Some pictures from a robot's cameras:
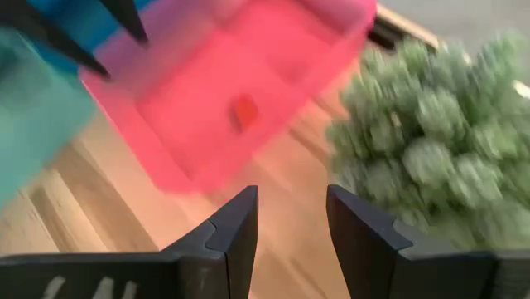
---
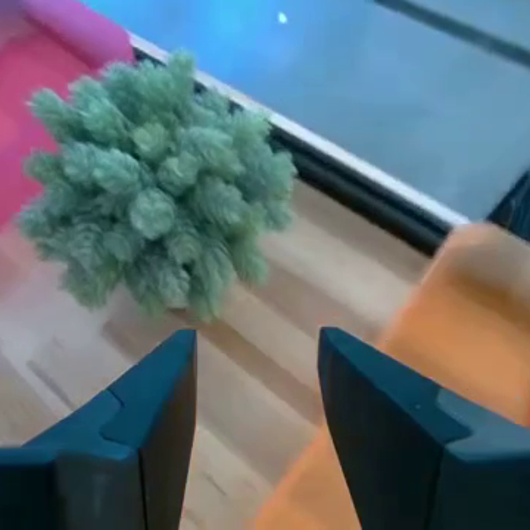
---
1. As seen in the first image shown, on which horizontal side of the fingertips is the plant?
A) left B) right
B
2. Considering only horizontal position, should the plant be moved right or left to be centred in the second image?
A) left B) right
B
